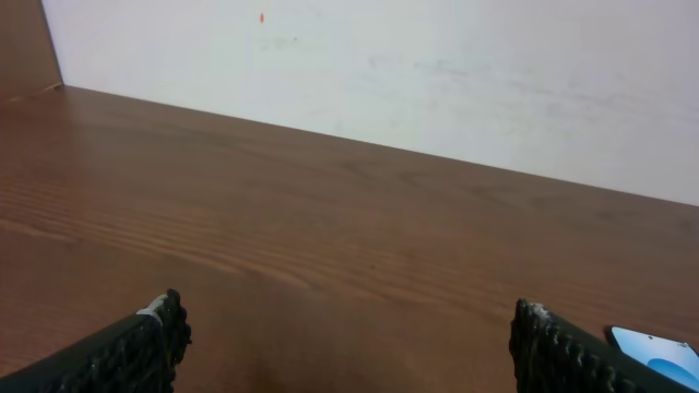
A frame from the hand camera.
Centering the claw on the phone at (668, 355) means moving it 277 mm right and 188 mm down.
